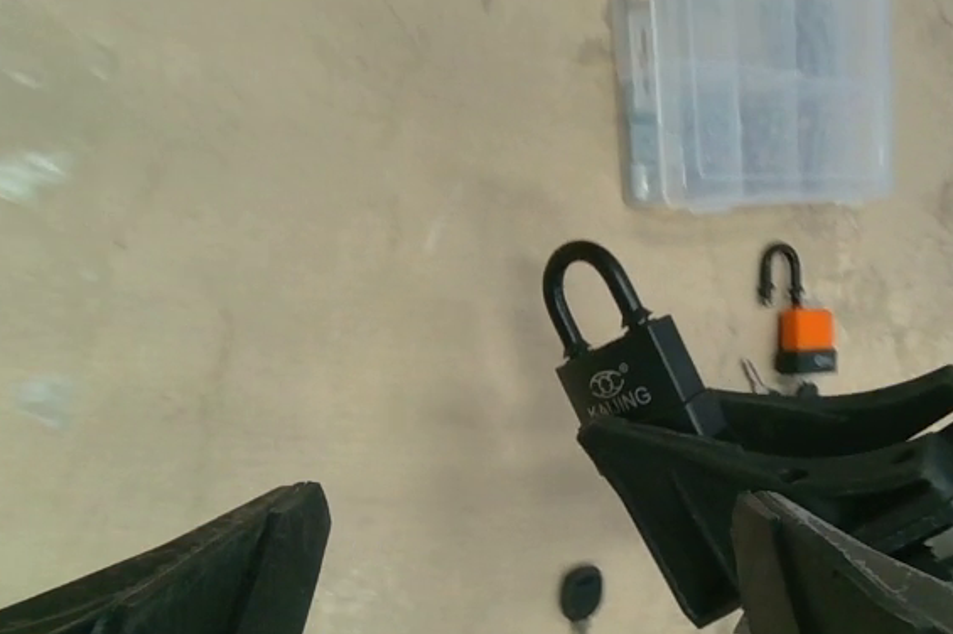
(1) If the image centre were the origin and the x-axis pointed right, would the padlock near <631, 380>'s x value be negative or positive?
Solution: Positive.
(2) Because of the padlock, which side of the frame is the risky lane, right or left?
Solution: Right.
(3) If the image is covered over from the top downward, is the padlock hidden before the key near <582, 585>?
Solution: Yes.
